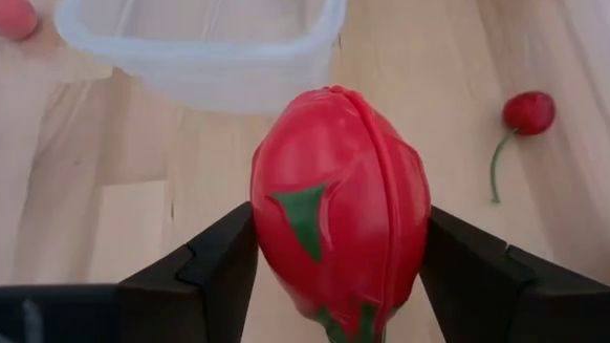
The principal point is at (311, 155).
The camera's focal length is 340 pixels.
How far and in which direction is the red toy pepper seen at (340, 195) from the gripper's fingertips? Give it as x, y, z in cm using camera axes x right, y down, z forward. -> (-0.4, -1.0, -3.1)
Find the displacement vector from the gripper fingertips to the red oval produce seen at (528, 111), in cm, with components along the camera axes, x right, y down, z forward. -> (10.2, -4.2, 6.6)
